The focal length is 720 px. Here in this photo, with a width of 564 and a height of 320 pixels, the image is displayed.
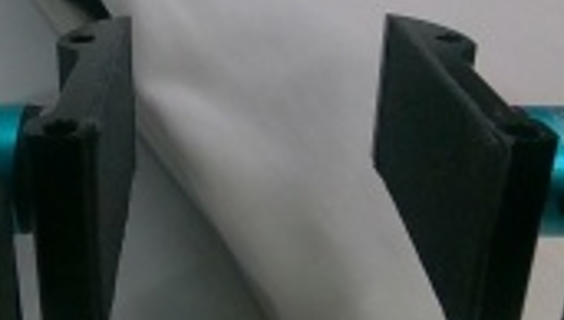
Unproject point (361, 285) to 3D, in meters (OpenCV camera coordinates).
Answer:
(0.014, 0.022, 0.138)

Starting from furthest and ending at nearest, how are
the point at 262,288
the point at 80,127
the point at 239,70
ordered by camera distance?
the point at 239,70 → the point at 262,288 → the point at 80,127

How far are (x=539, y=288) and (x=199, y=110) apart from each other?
7.5 cm

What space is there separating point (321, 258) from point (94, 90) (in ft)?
0.22

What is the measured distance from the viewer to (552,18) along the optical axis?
8.22 inches

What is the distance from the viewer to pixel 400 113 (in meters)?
0.10

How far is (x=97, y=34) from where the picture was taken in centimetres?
9.4

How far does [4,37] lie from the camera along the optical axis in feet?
0.43

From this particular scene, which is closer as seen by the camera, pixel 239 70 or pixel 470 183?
pixel 470 183

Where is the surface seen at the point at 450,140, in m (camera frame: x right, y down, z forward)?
(0.020, -0.003, 0.089)

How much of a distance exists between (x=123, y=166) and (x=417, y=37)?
43 millimetres

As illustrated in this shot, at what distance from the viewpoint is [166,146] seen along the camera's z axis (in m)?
0.13

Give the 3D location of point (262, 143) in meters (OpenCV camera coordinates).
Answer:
(-0.004, -0.003, 0.144)

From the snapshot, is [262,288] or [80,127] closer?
[80,127]

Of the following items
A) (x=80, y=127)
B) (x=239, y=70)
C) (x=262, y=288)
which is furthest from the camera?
(x=239, y=70)

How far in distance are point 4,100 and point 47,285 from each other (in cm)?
6.0

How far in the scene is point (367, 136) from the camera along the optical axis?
159 millimetres

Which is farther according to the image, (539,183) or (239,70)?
(239,70)

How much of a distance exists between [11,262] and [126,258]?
2.49 inches

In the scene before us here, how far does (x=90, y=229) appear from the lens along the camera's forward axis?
0.248ft

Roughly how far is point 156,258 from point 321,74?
0.194 feet

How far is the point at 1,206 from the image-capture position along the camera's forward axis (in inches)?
2.64

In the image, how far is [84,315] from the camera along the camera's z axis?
0.258ft
